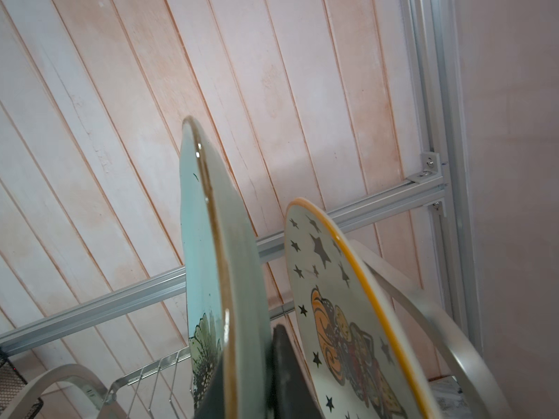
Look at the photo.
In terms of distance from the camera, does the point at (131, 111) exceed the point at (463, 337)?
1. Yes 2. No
1
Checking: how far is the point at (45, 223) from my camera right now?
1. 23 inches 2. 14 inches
2
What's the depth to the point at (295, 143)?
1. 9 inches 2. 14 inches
2
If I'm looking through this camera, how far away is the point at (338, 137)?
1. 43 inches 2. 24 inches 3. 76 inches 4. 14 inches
4
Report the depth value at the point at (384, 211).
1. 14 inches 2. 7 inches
1
